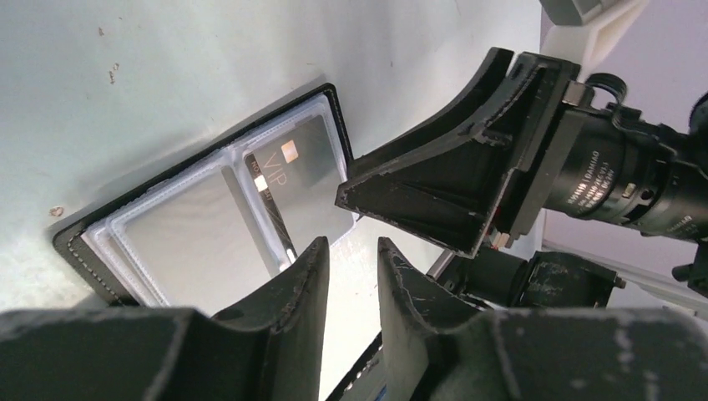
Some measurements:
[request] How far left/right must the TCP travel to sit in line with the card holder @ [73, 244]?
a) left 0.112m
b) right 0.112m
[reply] a
